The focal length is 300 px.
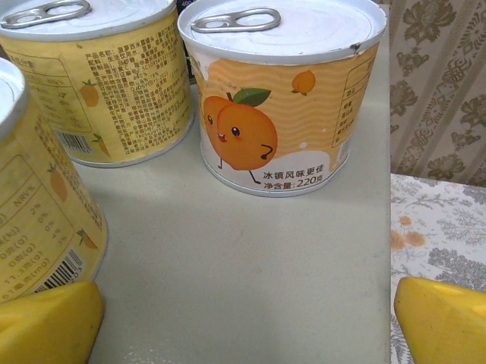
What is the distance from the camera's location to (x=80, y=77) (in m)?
0.110

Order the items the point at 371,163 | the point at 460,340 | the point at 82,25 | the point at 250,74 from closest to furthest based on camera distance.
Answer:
the point at 460,340, the point at 250,74, the point at 82,25, the point at 371,163

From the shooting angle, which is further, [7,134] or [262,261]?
[262,261]

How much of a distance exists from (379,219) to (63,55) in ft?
0.437

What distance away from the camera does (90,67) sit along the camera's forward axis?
10.8cm

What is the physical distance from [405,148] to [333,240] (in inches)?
22.32

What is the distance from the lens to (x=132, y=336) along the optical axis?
9.1 centimetres

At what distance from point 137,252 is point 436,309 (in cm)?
9.7

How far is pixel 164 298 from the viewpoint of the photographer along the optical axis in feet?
0.324

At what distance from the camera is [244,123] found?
10.3cm

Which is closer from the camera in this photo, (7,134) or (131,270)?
(7,134)

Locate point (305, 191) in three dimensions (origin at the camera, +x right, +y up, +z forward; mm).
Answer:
(26, -5, 128)

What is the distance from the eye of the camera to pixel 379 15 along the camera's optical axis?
103 mm

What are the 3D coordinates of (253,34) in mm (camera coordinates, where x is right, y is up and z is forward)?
(3, 50, 101)

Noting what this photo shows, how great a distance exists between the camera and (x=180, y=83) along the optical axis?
0.141m

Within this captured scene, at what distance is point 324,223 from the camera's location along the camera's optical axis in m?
0.118

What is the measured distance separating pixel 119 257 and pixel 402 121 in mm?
579
